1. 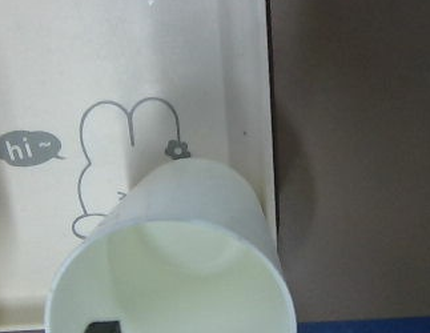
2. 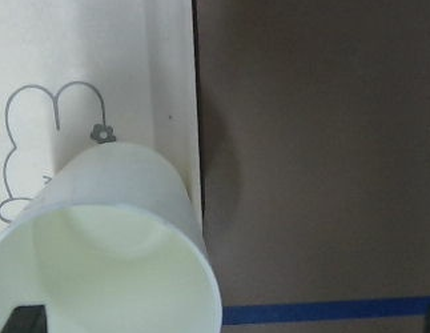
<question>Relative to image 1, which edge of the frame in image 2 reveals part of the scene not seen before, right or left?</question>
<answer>right</answer>
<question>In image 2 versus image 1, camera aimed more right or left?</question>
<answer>right</answer>
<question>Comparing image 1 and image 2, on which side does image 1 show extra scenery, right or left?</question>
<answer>left</answer>
